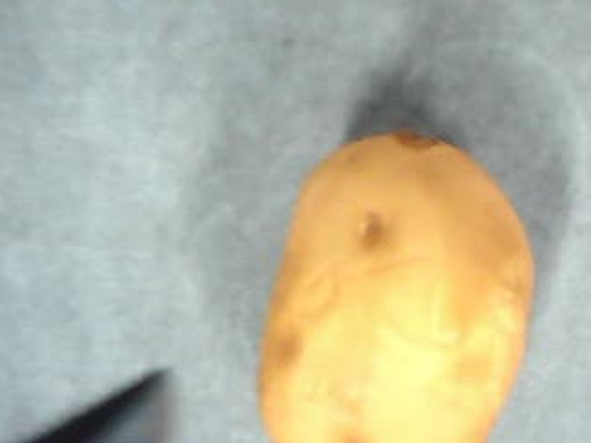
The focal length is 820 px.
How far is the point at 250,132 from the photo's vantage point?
22.0 centimetres

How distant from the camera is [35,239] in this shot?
0.241 meters

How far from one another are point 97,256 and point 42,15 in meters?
0.065

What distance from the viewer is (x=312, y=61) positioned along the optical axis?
0.211 m

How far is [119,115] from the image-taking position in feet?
0.740

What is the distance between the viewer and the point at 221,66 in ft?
0.710

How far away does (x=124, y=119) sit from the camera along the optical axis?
22.6 centimetres

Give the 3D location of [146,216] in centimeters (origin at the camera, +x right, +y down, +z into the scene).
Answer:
(-4.0, -0.1, 23.3)

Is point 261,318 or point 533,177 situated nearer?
point 533,177

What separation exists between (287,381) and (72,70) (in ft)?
0.350

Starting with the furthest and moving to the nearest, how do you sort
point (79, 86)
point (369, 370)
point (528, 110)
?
point (79, 86)
point (528, 110)
point (369, 370)

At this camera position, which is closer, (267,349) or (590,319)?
(267,349)

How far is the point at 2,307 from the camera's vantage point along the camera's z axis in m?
0.250

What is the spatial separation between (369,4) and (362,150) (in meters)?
0.042

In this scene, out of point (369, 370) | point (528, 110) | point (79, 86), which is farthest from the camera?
point (79, 86)

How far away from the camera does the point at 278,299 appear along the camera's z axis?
181 mm

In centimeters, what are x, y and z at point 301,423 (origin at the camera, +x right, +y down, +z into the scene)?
(0.1, 4.1, 16.6)

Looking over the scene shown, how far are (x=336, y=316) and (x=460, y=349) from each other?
26mm

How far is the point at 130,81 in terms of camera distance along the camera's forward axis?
22.2 cm

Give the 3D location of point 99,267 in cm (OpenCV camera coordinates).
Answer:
(-5.4, 1.3, 24.0)

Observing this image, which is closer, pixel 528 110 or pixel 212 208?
pixel 528 110

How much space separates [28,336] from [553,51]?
16.7 cm

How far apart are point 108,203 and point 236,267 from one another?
3.8cm
